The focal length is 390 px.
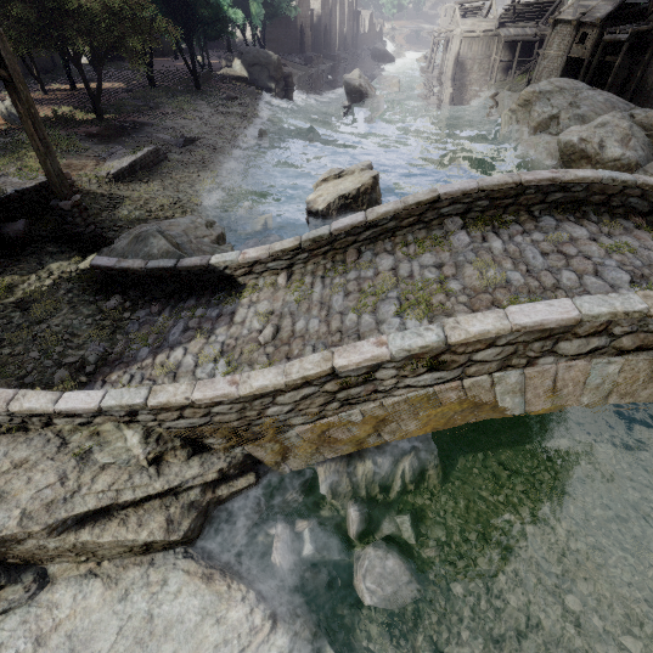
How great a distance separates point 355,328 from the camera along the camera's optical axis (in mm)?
6285

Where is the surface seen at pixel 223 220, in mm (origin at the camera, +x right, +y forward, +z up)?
(-3980, 15182, 4119)

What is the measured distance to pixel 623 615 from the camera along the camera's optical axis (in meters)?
6.16

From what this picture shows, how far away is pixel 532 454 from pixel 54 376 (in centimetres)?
952

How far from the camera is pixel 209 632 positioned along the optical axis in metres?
5.02

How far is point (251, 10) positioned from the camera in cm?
4273

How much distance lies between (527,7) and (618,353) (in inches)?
2750

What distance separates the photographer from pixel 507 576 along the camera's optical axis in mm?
6597

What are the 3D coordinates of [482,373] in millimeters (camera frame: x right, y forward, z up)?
(2012, 4946, -607)

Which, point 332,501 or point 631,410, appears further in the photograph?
point 631,410

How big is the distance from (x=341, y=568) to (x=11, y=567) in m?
4.59

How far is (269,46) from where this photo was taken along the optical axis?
2327 inches

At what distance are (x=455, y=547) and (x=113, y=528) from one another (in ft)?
18.0

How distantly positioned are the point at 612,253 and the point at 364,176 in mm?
10592

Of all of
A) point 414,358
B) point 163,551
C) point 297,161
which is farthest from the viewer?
point 297,161

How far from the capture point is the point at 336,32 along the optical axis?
7154 cm

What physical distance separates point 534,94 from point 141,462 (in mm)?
37354

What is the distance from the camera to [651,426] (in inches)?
341

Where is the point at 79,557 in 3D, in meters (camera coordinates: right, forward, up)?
(-3.31, 5.46, -3.10)

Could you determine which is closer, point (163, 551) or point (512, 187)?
point (163, 551)

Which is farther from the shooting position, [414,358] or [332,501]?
[332,501]

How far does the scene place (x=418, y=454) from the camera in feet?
24.6

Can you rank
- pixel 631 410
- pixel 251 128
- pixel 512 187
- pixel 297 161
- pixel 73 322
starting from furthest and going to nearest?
pixel 251 128 > pixel 297 161 > pixel 631 410 > pixel 73 322 > pixel 512 187
